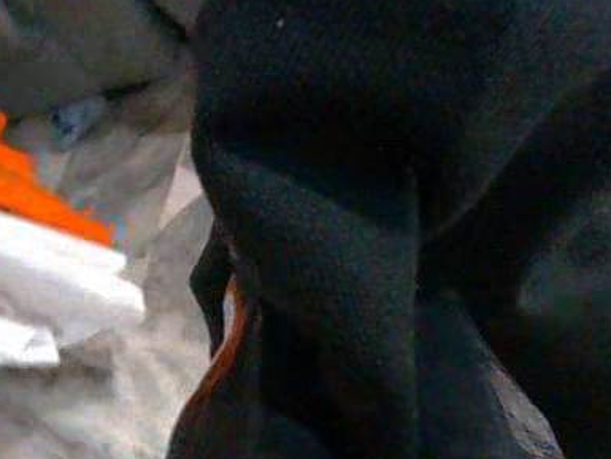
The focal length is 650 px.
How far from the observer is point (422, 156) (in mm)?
63

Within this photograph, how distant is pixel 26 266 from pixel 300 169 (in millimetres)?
803

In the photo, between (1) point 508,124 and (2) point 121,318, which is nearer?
(1) point 508,124

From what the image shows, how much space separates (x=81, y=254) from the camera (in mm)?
831

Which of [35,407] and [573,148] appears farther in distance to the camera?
[35,407]

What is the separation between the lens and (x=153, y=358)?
1023mm

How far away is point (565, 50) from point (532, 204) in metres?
0.024

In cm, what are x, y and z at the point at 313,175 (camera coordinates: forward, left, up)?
(6.1, -0.1, 0.5)

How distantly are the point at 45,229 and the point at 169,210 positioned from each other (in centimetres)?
37.3

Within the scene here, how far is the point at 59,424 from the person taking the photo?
1.040 m

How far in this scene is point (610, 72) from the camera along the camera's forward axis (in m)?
0.066

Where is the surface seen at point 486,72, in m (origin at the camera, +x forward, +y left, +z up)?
(0.060, -0.017, 0.015)

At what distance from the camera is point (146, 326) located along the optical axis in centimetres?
105.6

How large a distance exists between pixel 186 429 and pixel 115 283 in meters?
0.824

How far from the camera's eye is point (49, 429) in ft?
3.422

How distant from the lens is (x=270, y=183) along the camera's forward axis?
6.0 centimetres

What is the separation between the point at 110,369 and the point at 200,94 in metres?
1.058

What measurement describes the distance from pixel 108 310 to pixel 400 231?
0.866m

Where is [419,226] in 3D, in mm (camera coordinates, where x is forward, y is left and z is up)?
(67, -12, 0)

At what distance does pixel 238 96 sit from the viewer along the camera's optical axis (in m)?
0.062

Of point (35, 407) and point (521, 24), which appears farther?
point (35, 407)
